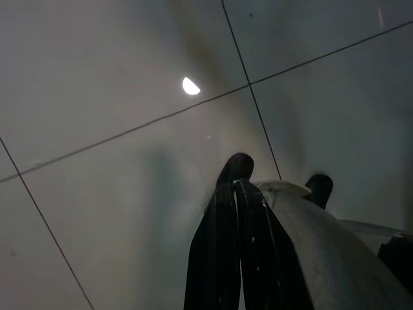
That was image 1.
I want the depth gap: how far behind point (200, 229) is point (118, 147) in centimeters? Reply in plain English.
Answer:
Around 53.9 cm, I think.
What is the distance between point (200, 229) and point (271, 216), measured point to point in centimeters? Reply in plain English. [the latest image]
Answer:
About 2.3 cm apart.
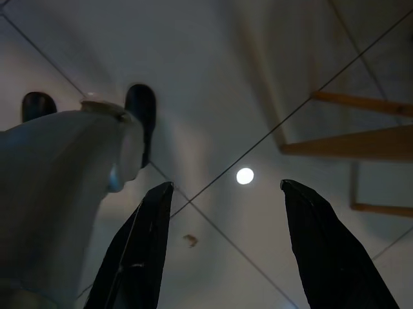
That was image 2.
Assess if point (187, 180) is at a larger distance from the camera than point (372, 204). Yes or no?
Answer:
No
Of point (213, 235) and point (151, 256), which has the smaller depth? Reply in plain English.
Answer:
Point (151, 256) is in front.
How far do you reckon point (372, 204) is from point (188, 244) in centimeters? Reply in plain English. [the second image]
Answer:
That's roughly 58.7 cm.
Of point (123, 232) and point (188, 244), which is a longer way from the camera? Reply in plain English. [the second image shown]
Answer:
That would be point (188, 244).
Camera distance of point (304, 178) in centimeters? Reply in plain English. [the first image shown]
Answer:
About 70.1 cm from the camera.
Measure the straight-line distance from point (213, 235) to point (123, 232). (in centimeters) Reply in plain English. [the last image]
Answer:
Somewhere around 69.1 cm.
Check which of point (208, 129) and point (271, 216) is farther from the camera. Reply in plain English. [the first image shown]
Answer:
That would be point (208, 129).
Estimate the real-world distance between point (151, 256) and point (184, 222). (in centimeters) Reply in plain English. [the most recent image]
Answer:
Just about 65.8 cm.
